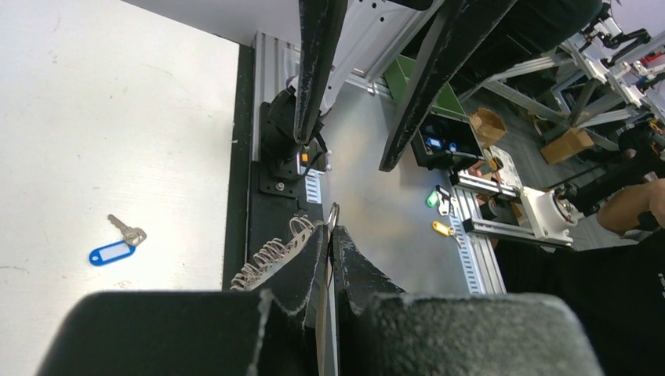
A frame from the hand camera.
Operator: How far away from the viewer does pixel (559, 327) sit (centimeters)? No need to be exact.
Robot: The camera is 3 cm from pixel (559, 327).
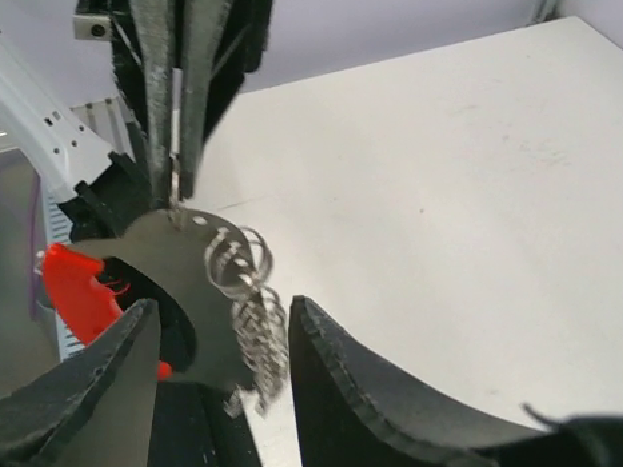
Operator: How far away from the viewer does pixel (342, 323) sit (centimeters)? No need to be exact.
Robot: The camera is 60 cm from pixel (342, 323).
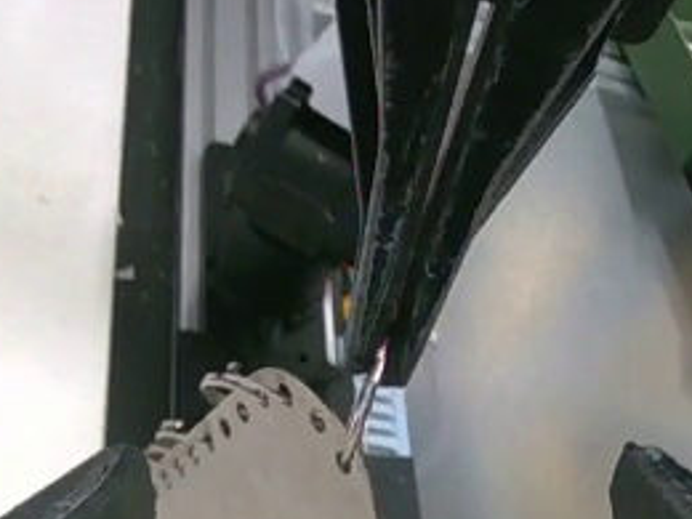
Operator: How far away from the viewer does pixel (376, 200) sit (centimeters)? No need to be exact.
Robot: The camera is 19 cm from pixel (376, 200).
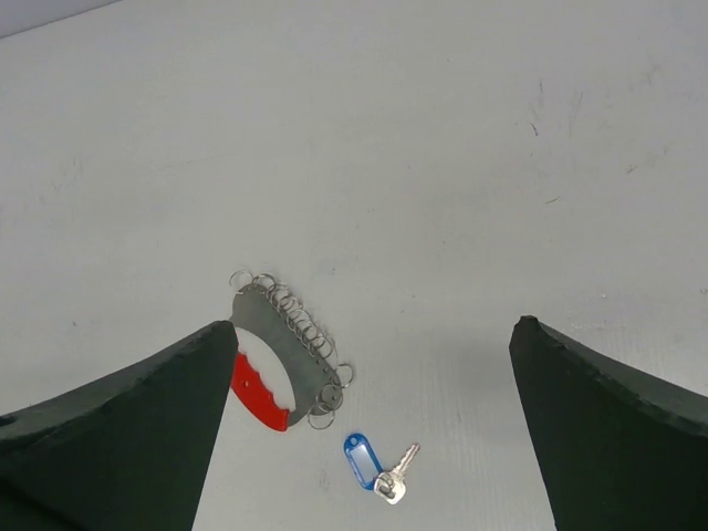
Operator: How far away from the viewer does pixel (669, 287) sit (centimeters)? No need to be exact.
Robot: The camera is 35 cm from pixel (669, 287).
